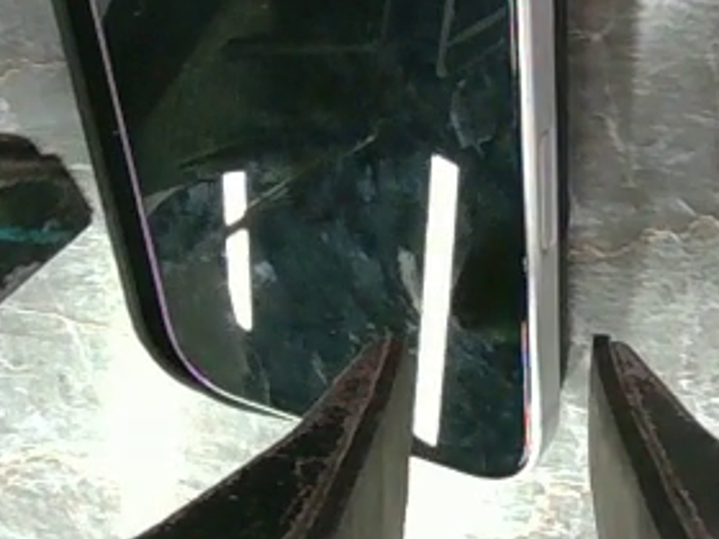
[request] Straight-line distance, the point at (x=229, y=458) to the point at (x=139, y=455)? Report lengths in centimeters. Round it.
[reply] 2 centimeters
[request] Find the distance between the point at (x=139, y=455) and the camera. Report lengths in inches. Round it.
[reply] 9 inches
